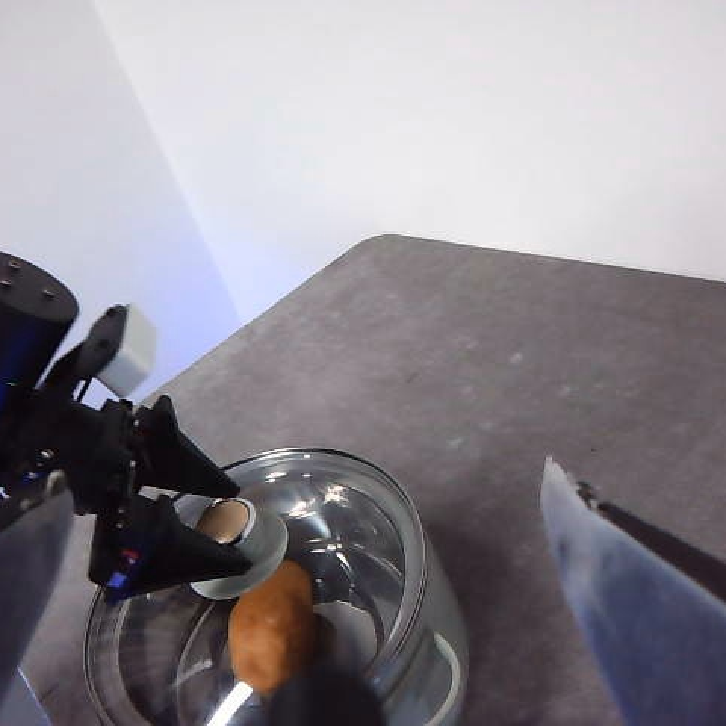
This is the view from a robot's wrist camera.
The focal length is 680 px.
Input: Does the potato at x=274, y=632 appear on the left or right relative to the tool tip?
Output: left
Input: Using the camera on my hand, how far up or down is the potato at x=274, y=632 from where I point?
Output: 26.3 centimetres down
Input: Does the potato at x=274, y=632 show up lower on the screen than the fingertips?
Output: yes
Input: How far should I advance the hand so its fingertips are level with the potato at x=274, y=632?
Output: around 24.5 centimetres
